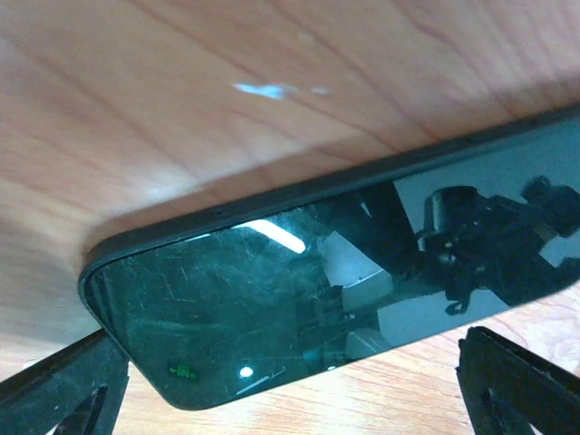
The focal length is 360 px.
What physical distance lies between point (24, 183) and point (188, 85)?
0.120ft

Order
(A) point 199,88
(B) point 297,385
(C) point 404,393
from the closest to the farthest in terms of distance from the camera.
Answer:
(A) point 199,88
(B) point 297,385
(C) point 404,393

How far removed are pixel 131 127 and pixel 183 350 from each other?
58mm

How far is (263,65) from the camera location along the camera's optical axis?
2.57 inches

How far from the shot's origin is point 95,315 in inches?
3.18

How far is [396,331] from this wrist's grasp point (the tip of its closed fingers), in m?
0.036

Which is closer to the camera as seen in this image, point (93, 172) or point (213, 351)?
point (93, 172)

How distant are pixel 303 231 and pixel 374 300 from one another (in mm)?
35

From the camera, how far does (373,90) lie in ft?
0.242

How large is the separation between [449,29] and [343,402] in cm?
14.8

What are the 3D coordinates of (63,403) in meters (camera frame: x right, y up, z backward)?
(-0.045, -0.037, -0.070)

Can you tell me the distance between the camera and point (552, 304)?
15.5 centimetres

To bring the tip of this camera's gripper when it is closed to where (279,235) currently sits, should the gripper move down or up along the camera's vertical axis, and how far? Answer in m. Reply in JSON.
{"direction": "up", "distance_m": 0.031}

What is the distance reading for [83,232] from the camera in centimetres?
7.6

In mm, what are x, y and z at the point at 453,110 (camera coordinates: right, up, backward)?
(39, 25, -82)

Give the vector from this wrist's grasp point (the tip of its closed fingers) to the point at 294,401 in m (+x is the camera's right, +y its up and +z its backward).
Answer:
(0.002, -0.040, -0.049)

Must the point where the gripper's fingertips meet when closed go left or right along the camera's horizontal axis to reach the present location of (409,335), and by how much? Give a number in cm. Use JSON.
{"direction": "right", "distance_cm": 3.8}

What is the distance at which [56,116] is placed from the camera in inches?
2.41

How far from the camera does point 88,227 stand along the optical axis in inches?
2.97

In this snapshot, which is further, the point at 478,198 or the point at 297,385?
the point at 297,385

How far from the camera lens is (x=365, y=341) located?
11.0 centimetres

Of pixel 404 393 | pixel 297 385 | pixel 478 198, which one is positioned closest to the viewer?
pixel 478 198

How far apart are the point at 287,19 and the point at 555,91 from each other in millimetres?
70

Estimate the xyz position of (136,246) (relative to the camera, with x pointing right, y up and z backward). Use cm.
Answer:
(-3.1, -0.6, -7.3)

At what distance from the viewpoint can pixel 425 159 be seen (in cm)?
8.0
